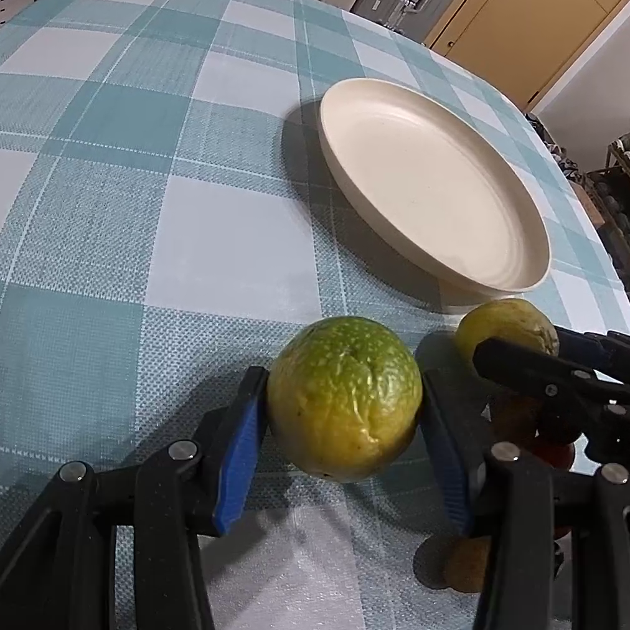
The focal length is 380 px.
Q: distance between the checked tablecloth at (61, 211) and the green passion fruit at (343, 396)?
5.7 in.
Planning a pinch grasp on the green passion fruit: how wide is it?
1.7 in.
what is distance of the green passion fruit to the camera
3.8 in.
